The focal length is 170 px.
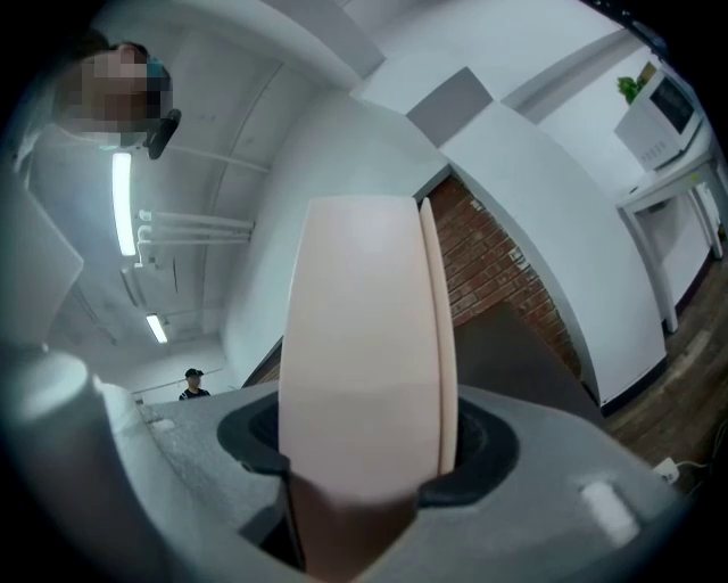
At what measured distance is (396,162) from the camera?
0.837 meters

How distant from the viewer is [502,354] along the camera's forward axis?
0.379 meters

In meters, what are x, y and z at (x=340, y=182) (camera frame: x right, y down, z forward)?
(-0.163, -0.759, 1.073)

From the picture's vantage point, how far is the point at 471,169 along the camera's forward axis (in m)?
0.582

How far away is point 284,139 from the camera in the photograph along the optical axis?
1466mm

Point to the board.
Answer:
(364, 354)

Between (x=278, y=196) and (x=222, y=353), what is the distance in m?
4.779

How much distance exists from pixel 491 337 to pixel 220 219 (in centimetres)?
263.5

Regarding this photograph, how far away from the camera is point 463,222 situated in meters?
0.804

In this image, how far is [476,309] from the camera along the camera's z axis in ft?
2.652

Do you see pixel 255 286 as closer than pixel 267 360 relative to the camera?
Yes

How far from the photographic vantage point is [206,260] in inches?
85.79

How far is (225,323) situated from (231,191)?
3.062 meters

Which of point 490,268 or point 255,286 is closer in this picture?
point 490,268

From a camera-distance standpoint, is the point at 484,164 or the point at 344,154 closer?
the point at 484,164

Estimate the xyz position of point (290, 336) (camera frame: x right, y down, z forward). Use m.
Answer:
(-0.033, 0.020, 0.072)

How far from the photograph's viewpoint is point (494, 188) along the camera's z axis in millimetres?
545

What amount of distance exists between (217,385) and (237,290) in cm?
317.4
